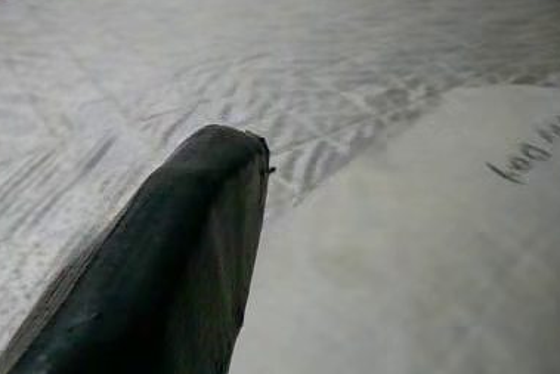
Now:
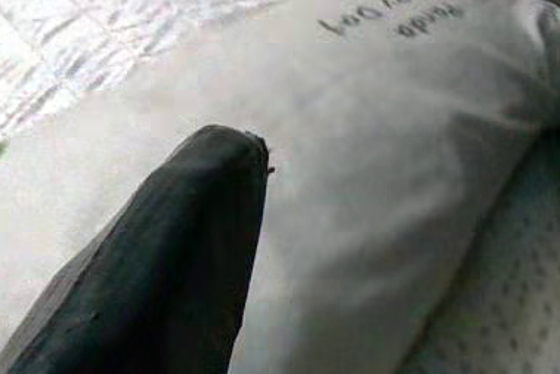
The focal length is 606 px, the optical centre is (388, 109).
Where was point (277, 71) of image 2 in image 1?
[465, 233]
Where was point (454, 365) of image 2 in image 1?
out of view
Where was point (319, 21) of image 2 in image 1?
[487, 164]
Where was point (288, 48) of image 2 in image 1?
[467, 200]
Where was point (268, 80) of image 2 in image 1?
[459, 244]
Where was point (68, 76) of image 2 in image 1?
hidden
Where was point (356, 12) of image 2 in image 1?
[521, 152]
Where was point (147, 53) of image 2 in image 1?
hidden
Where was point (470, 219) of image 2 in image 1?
out of view
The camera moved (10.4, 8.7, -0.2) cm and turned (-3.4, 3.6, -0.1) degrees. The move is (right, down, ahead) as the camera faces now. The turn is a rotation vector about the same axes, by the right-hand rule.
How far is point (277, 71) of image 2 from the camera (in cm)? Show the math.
Same point in image 1: (465, 233)
Lens distortion: small
Without the rotation = (465, 233) rotated by (3.4, -3.6, 0.1) degrees = (426, 195)
Shift in x = 426 - 277 = 149 px
Pixels from centre = 426 - 388 = 38 px
Depth = (focal length * move right - pixels from centre * move ahead) / shift = (606 * 10.4 - 38 * (-0.2)) / 149 = (6302.4 - (-7.6)) / 149 = 6310 / 149 = 42.3 cm
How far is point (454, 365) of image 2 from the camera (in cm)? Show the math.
Same point in image 1: out of view, so can't triangulate
Depth ≈ 41.9 cm
